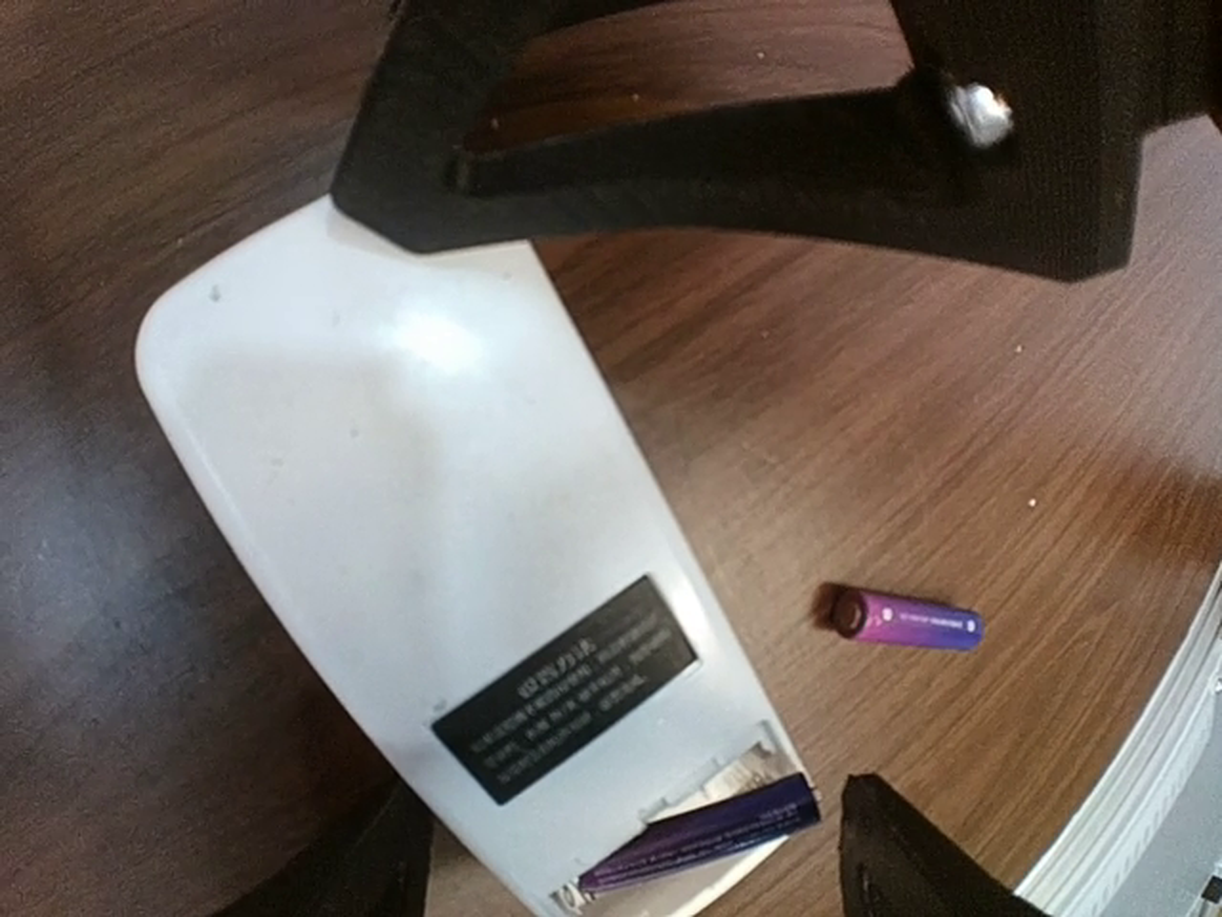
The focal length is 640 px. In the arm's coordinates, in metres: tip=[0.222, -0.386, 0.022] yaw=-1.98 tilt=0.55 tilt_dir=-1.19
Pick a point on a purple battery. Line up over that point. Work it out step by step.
Purple battery: at (863, 616)
Where the gripper would land: (634, 811)
Gap right in the image ~ 0.052 m
Gap up in the image ~ 0.025 m
Image right, in the arm's axes = (cos(yaw), sin(yaw)) = (cos(-1.98), sin(-1.98)) = (-0.398, -0.917)
Image up, in the arm's axes = (-sin(yaw), cos(yaw)) = (0.917, -0.398)
Move = gap right * image right + gap up * image up = 0.052 * (-0.398, -0.917) + 0.025 * (0.917, -0.398) = (0.002, -0.058) m
Target = tip + move = (0.222, -0.386) + (0.002, -0.058) = (0.224, -0.444) m
Length of the move = sqrt(0.002**2 + (-0.058)**2) = 0.058 m
Lined up to begin with (within 0.02 m)? 0.058 >= 0.02, so no
